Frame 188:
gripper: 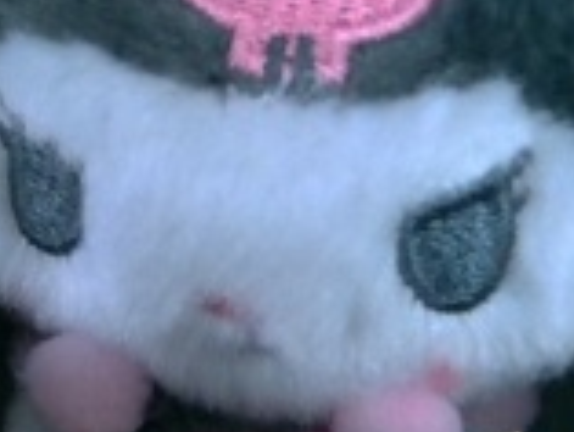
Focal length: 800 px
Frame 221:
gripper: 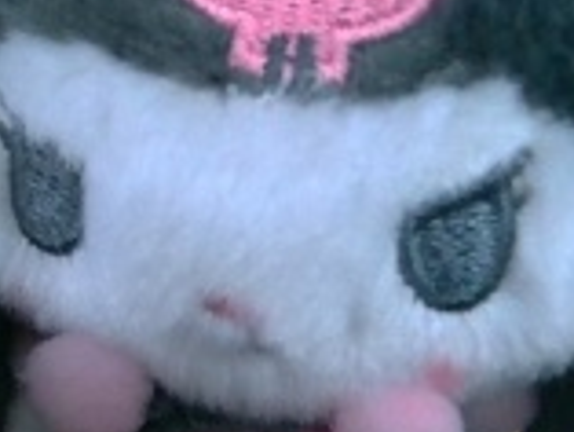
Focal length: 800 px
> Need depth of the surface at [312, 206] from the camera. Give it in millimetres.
About 64 mm.
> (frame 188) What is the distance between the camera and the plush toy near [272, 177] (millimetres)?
About 63 mm.
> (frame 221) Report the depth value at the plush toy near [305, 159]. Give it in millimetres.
About 63 mm.
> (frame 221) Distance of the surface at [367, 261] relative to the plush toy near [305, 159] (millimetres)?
About 10 mm.
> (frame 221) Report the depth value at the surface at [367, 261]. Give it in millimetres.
About 66 mm.
